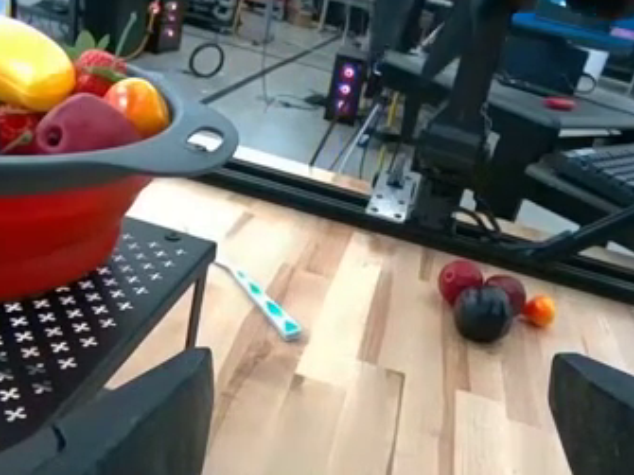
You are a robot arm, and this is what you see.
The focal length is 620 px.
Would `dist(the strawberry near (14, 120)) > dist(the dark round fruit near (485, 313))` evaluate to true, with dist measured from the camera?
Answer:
no
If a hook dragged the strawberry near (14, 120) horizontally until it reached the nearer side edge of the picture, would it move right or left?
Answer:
left
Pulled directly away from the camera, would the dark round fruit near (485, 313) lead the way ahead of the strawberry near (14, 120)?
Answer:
yes
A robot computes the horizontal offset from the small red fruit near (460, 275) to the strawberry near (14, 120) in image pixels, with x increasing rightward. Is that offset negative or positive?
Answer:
negative
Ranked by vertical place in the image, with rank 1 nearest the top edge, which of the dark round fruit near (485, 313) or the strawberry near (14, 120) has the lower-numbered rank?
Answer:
the strawberry
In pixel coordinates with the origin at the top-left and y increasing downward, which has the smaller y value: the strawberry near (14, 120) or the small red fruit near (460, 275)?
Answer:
the strawberry
